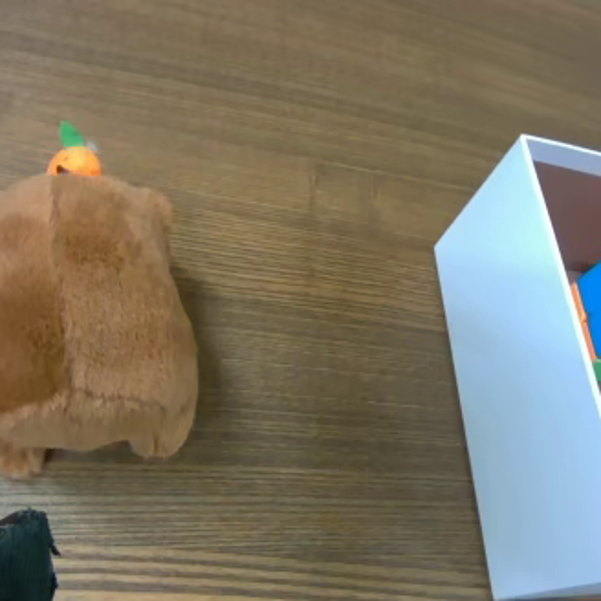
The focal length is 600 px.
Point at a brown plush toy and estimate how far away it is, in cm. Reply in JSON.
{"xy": [72, 345], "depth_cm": 17.4}
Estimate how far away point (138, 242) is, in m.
0.19
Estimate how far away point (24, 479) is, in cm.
22.1
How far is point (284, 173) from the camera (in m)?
0.34
